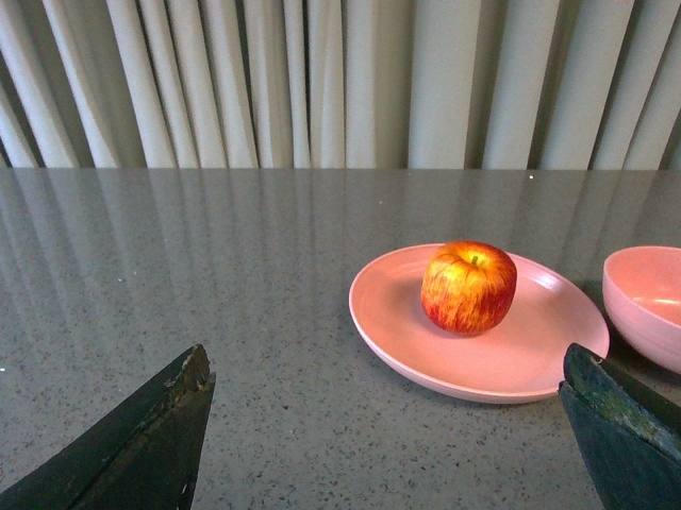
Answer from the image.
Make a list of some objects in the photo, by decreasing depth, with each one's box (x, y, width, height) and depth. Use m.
1. white curtain: [0, 0, 681, 169]; 0.675 m
2. pink bowl: [602, 246, 79, 128]; 0.361 m
3. pink plate: [349, 244, 261, 160]; 0.313 m
4. red apple: [420, 240, 97, 96]; 0.299 m

